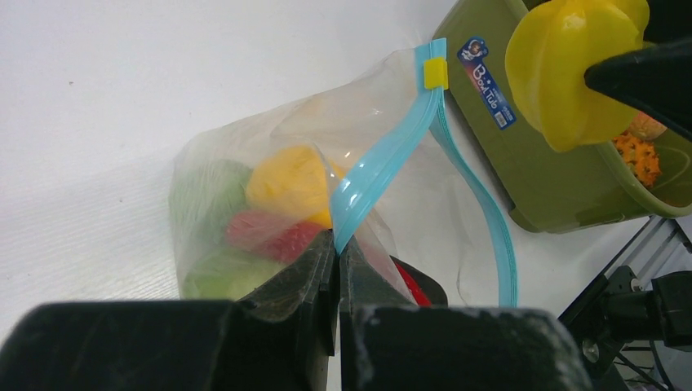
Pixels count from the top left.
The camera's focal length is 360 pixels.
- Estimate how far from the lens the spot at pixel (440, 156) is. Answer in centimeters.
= 41.6
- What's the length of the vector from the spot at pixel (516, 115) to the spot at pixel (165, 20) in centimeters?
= 39.6
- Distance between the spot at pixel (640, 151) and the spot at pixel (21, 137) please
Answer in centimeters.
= 58.9
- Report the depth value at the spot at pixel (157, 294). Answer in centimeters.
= 29.8
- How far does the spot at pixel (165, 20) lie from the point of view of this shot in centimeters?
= 39.4
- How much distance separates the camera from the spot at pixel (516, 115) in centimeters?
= 35.8
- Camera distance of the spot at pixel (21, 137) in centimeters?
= 30.0
